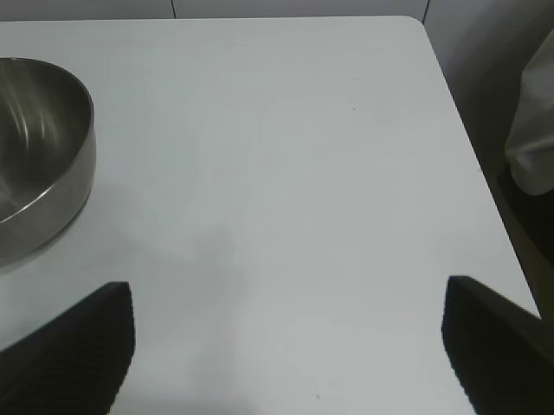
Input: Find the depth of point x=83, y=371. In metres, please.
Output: 0.095 meters
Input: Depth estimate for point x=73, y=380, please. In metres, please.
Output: 0.091 meters
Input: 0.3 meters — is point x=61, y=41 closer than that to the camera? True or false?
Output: false
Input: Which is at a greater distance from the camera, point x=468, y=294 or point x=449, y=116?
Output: point x=449, y=116
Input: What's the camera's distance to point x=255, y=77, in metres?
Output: 0.566 meters
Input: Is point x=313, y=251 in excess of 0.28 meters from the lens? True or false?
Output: true
